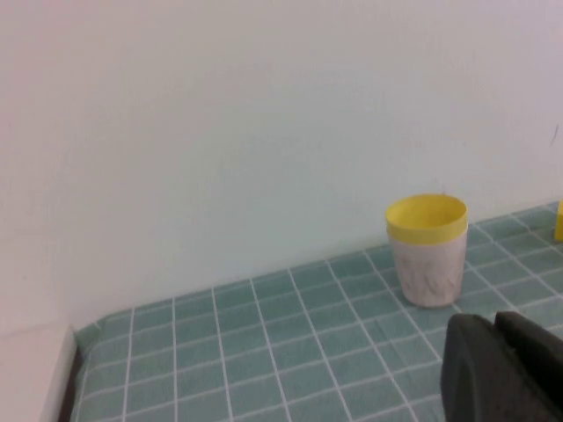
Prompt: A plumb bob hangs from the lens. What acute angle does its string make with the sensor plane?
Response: 25°

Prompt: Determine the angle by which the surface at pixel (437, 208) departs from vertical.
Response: 15°

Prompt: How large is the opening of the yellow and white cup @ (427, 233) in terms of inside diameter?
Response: 0.069 metres

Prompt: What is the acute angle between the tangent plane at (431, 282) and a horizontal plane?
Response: 79°

